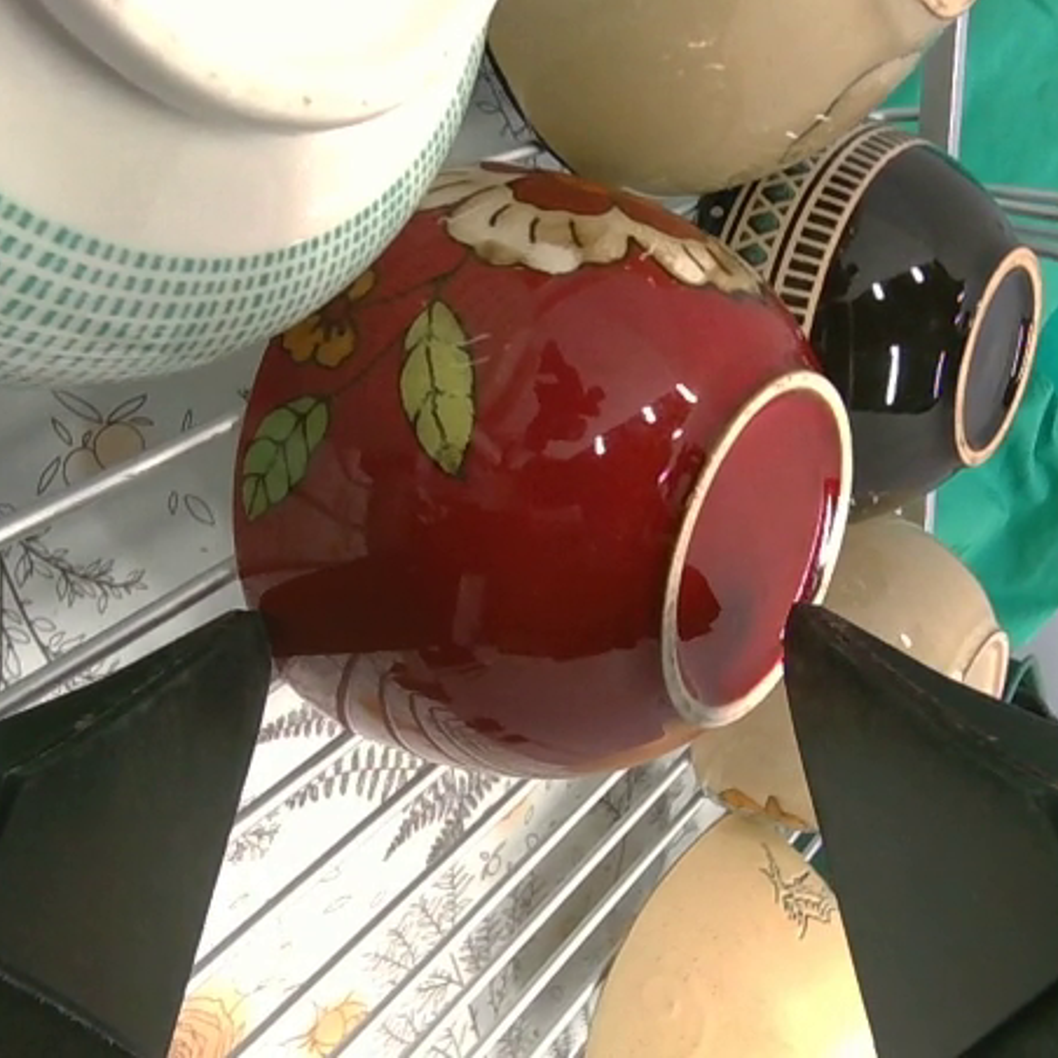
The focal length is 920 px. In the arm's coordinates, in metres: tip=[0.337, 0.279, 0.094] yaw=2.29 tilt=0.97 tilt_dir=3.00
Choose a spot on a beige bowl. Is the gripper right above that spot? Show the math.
Beige bowl: at (731, 965)
Spot straight below the gripper: (523, 624)
Gap right in the picture ≈ 0.095 m
Gap up in the picture ≈ -0.142 m
Picture right, in the arm's axes = (cos(yaw), sin(yaw)) = (cos(2.29), sin(2.29)) = (-0.659, 0.752)
Picture up, in the arm's axes = (-sin(yaw), cos(yaw)) = (-0.752, -0.659)
Move = gap right × picture right + gap up × picture up = 0.095 × (-0.659, 0.752) + (-0.142) × (-0.752, -0.659) = (0.044, 0.165) m
Target = tip + move = (0.337, 0.279) + (0.044, 0.165) = (0.381, 0.444) m
Distance to move = √(0.044² + 0.165²) = 0.171 m
Lined up (within 0.02 m)? 0.171 ≥ 0.02, so no
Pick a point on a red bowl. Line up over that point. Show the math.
Red bowl: at (544, 466)
Spot straight below the gripper: (523, 624)
Gap right in the picture ≈ -0.012 m (measured parallel to the ground, though from here the point appears right of the landing spot)
Gap up in the picture ≈ 0.032 m
Picture right, in the arm's axes = (cos(yaw), sin(yaw)) = (cos(2.29), sin(2.29)) = (-0.659, 0.752)
Picture up, in the arm's axes = (-sin(yaw), cos(yaw)) = (-0.752, -0.659)
Move = gap right × picture right + gap up × picture up = -0.012 × (-0.659, 0.752) + 0.032 × (-0.752, -0.659) = (-0.016, -0.030) m
Target = tip + move = (0.337, 0.279) + (-0.016, -0.030) = (0.321, 0.249) m
Distance to move = √((-0.016)² + (-0.030)²) = 0.034 m
Lined up before the move (within 0.02 m)? 0.034 ≥ 0.02, so no
